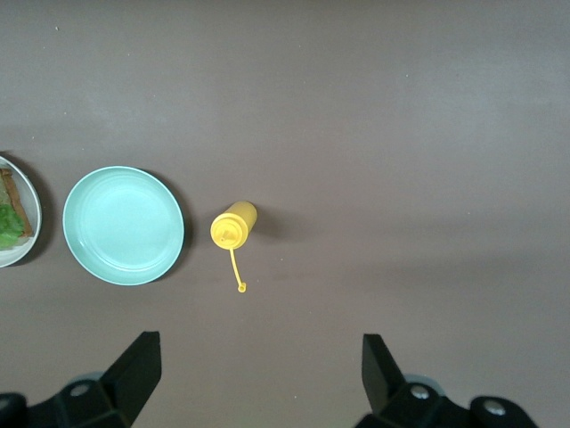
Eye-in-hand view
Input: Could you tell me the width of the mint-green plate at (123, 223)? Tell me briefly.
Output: About 0.199 meters.
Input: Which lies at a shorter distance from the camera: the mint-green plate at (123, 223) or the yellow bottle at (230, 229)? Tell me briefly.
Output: Closer: the yellow bottle
